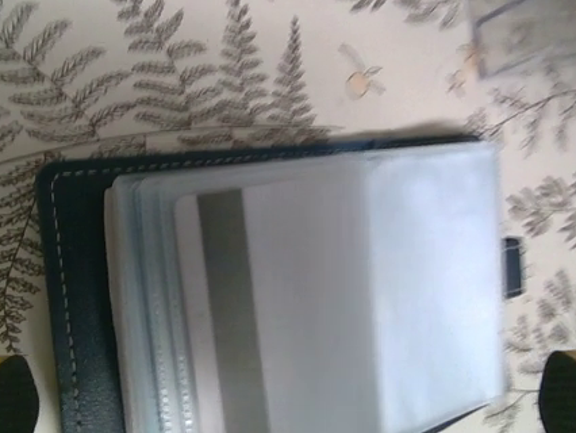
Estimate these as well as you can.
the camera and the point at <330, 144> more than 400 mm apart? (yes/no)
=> No
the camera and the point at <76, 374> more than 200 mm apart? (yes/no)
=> No
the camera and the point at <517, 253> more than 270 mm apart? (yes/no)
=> No
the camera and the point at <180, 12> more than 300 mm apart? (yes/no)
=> No
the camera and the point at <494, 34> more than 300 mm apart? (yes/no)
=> No
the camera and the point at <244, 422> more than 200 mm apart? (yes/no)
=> No
